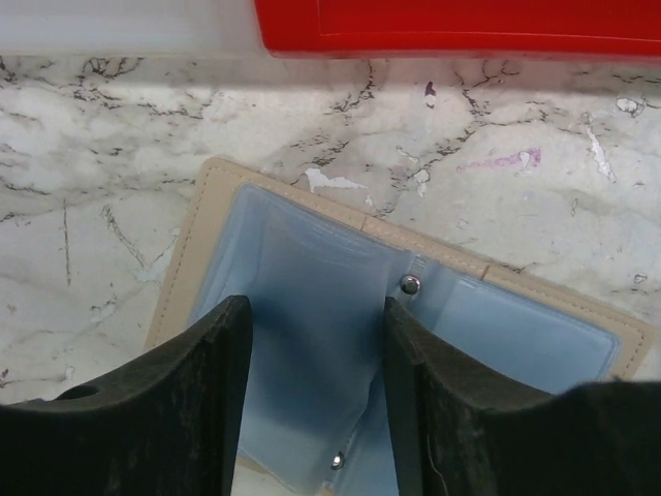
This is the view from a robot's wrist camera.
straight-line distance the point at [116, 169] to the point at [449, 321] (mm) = 129
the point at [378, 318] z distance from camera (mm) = 154
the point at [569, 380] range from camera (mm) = 152
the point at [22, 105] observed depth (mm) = 159
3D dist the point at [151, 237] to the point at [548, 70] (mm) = 144
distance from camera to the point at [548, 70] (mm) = 139
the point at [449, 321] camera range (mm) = 154
